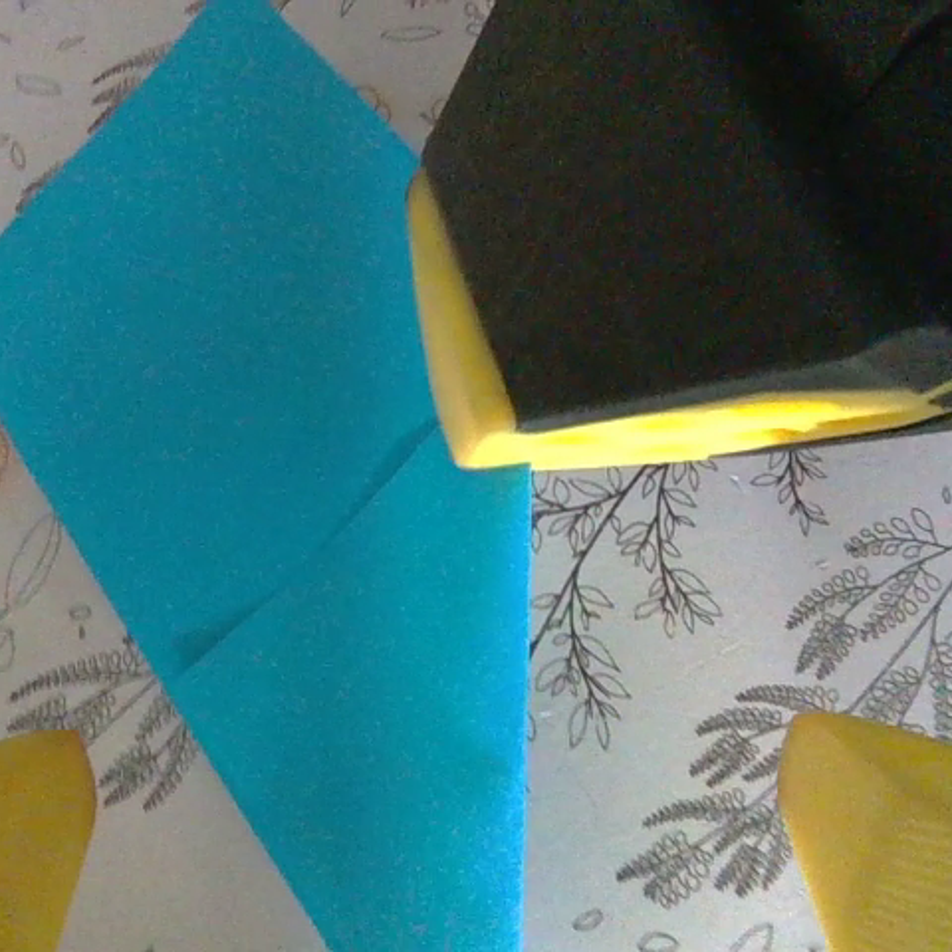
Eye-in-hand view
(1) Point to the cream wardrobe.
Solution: I can't find the cream wardrobe in this picture.
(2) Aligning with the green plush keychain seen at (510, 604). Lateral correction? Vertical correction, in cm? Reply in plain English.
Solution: I can't see the green plush keychain here.
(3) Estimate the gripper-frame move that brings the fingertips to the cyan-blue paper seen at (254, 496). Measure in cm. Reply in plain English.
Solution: 3.3 cm to the left, 0.5 cm up and 6.0 cm forward.
